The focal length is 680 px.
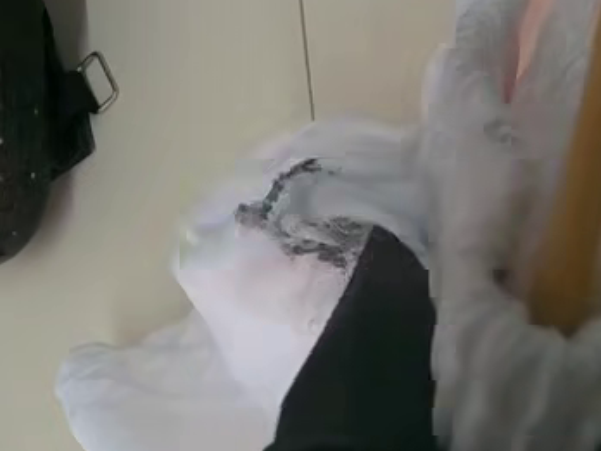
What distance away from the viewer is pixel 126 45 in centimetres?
39.0

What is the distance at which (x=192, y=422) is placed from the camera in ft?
0.94

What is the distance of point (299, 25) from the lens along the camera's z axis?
31.1 cm

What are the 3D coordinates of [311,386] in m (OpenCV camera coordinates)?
(0.001, 0.014, 0.062)

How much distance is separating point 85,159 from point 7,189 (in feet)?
0.16

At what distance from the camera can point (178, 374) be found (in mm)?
294

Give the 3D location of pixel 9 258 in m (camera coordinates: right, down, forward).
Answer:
(-0.160, 0.018, 0.408)

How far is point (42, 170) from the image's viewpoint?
0.39 m

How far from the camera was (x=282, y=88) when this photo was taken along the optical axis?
31.7cm

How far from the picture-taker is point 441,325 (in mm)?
61

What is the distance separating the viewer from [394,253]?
0.236 feet

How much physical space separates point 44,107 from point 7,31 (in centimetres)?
4.3

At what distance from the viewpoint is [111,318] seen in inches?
15.33

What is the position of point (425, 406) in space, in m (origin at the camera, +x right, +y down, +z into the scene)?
(0.011, 0.016, 0.059)

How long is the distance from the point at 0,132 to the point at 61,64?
0.07 meters
